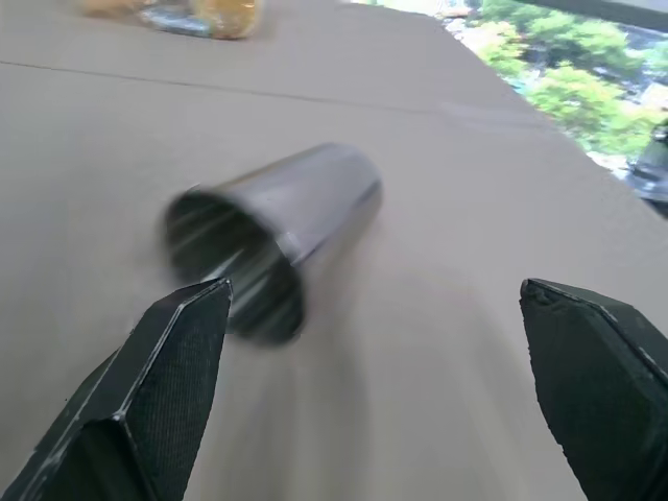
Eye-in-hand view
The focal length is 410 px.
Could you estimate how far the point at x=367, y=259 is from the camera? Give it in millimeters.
195
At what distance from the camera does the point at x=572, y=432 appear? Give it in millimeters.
77
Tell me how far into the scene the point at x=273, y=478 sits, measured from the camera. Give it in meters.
0.117
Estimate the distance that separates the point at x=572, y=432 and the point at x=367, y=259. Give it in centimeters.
12.5
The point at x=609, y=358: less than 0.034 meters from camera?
no
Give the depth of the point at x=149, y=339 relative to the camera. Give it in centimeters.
6.7
